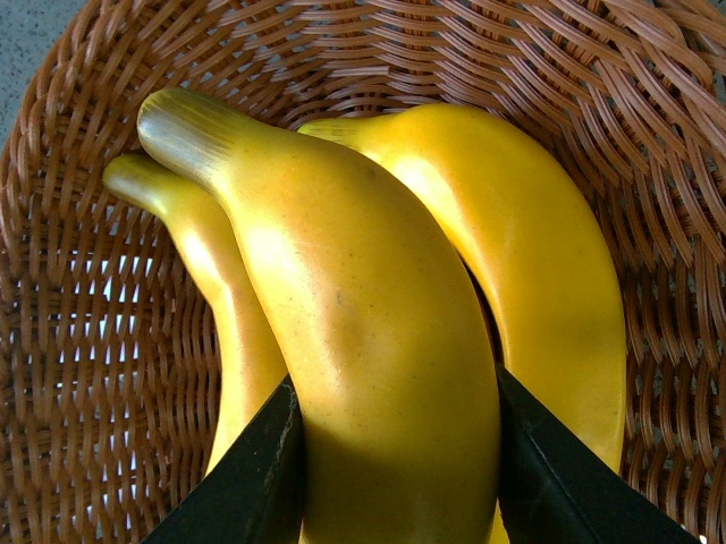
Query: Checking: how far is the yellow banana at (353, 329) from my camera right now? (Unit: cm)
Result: About 7.4 centimeters.
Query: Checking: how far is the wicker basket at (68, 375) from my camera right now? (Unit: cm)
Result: About 16.6 centimeters.
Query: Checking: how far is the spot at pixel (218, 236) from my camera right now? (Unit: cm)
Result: About 13.9 centimeters.
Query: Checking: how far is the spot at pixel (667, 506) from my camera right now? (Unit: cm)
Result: About 12.5 centimeters.
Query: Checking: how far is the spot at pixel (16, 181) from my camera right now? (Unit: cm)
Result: About 14.4 centimeters.
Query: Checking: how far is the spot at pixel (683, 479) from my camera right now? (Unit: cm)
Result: About 12.2 centimeters.
